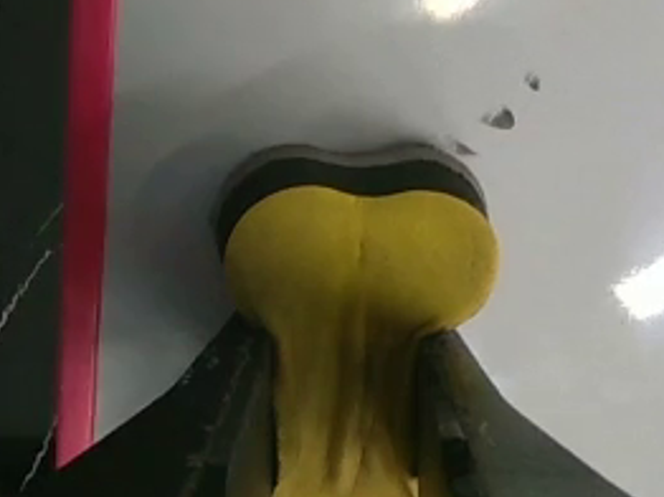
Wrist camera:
For my depth test, please say which of the spot at pixel <21, 21> and the spot at pixel <307, 343> is the farther object.
=> spot at pixel <21, 21>
For my depth test, please say which of the spot at pixel <8, 409> and the spot at pixel <226, 422> is the farther object.
=> spot at pixel <8, 409>
For my depth test, please say which of the spot at pixel <551, 49> and the spot at pixel <437, 452> is the farther object.
=> spot at pixel <551, 49>
